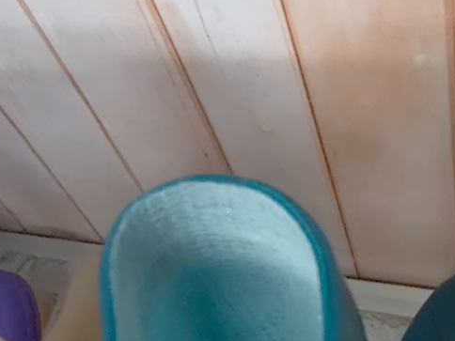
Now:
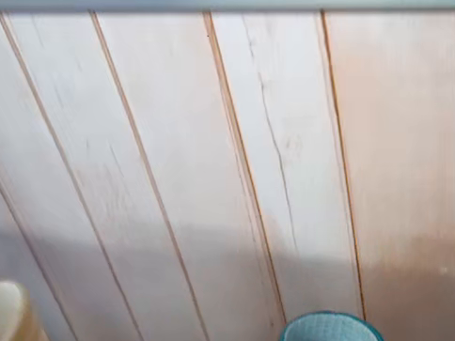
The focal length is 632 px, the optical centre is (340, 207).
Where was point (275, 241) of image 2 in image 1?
[181, 36]
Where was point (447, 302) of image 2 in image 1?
[427, 103]
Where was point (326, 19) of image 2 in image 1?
out of view
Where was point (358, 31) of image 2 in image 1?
out of view
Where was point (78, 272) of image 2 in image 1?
out of view
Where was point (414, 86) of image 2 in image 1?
out of view
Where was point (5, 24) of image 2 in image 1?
out of view
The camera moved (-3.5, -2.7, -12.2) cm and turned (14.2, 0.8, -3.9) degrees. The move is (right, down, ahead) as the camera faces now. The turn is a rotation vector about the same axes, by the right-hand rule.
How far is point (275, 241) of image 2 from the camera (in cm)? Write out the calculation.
In image 1: (181, 36)
Lens distortion: small, but non-square pixels can throw off triangulation
Estimated depth ≈ 44.0 cm
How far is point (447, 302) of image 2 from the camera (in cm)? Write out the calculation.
In image 1: (427, 103)
Lens distortion: small, but non-square pixels can throw off triangulation
Estimated depth ≈ 41.9 cm
